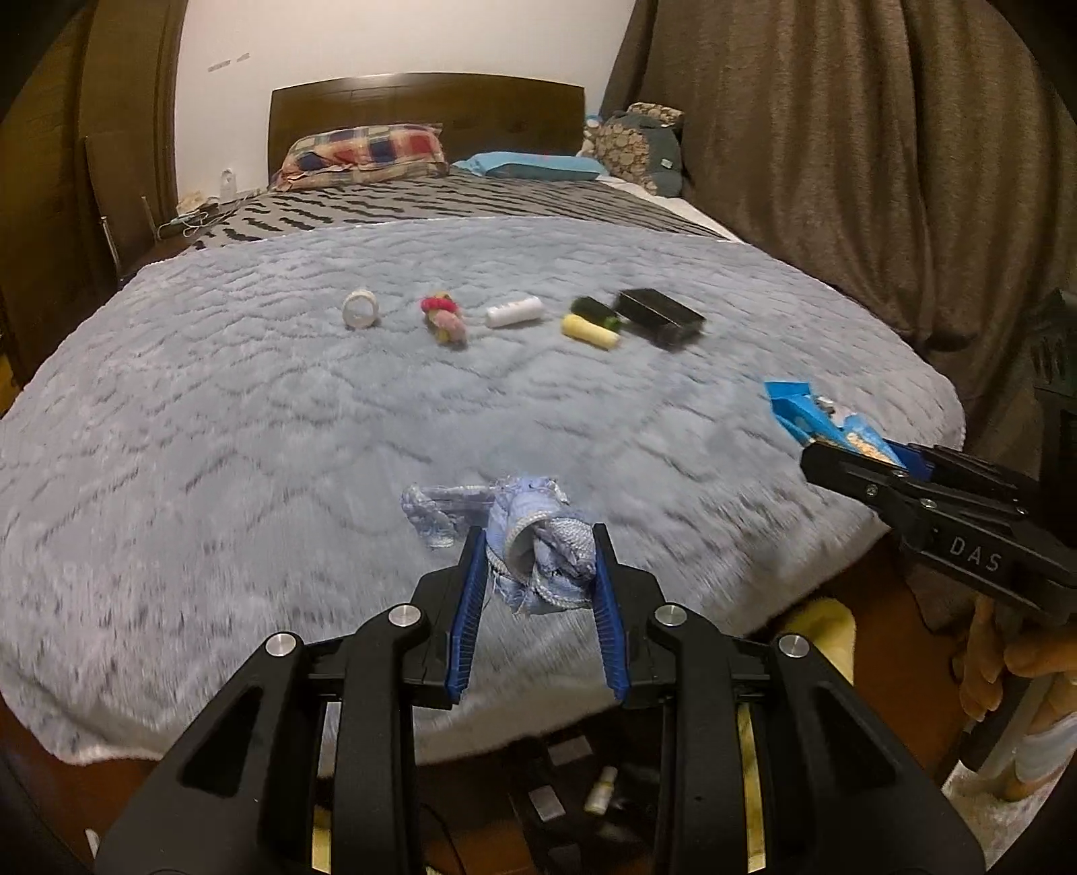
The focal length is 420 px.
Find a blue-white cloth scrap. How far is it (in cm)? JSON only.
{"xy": [540, 545], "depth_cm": 10.9}
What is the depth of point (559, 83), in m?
1.473
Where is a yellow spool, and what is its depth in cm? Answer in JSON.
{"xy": [573, 326], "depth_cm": 36.0}
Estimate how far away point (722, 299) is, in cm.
51.2
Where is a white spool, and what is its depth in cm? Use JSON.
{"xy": [522, 311], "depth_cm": 36.8}
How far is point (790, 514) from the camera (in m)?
0.251
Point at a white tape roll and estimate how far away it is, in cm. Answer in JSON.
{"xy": [357, 317], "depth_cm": 33.8}
